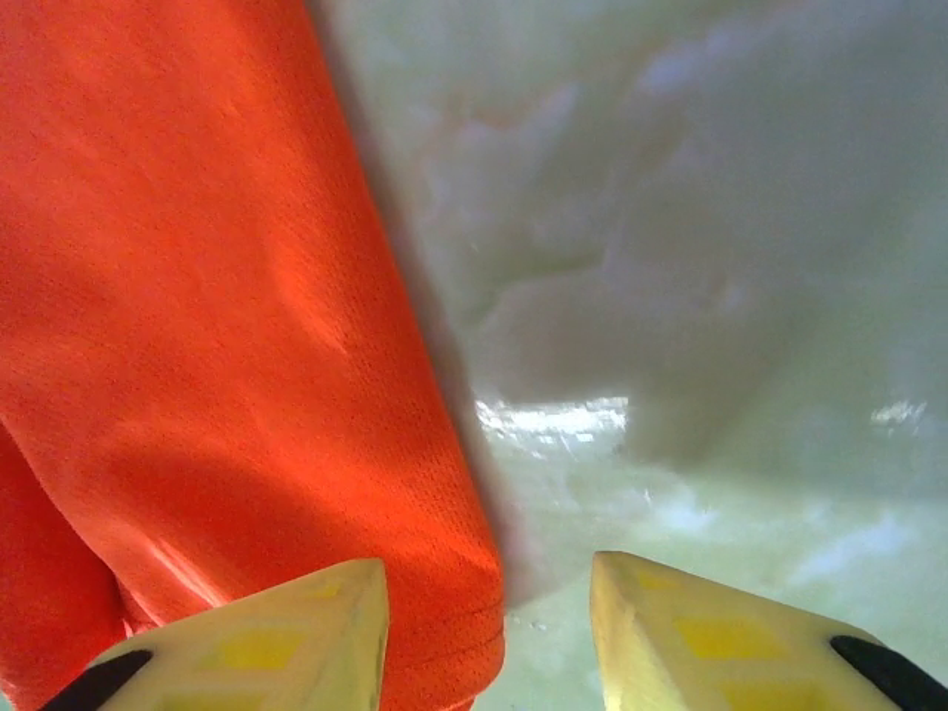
(1) For pointing straight at the orange-red fabric located at (193, 296), is the needed shift up or down in the camera frame?
Solution: up
(2) to reach the orange-red fabric located at (193, 296) do the jaws go right? Yes or no?
Solution: no
